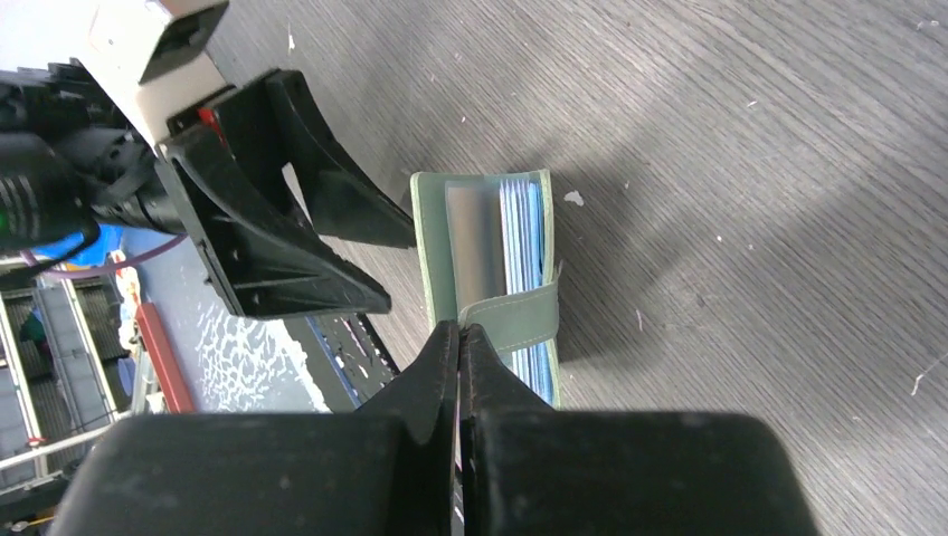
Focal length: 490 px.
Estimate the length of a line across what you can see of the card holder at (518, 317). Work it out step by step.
Physical size: about 5.3 cm
Edge pixels: (425, 293), (556, 284)
Size in pixels = sqrt((556 - 425)^2 + (293 - 284)^2) = 131 px
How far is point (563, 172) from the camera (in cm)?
23.4
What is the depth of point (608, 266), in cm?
22.6
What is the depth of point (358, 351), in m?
0.39
